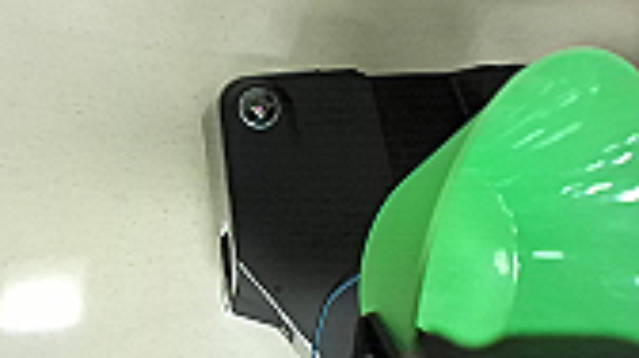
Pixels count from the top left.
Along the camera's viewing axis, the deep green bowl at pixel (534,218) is 19.4 cm out.
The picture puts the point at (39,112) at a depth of 69.0 cm.
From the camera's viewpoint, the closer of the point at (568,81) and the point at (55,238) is the point at (568,81).
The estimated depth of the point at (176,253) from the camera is 70.2 cm.
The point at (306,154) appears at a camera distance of 47.4 cm.
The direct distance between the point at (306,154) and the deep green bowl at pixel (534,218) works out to 31.7 cm.
